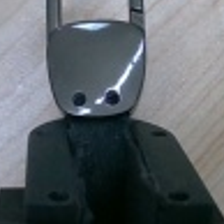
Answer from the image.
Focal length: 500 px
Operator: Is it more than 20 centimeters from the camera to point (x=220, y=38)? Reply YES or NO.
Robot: NO
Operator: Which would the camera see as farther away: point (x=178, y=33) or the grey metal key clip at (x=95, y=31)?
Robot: Point (x=178, y=33), I'd say.
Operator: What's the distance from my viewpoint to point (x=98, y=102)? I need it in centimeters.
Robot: Around 9.6 centimeters.
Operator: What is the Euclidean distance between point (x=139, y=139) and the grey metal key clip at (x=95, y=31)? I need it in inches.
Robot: It's about 0.9 inches.
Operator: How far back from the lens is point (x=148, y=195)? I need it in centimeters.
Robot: I'd estimate 8.3 centimeters.
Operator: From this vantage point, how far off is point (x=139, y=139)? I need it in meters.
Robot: 0.097 meters, roughly.
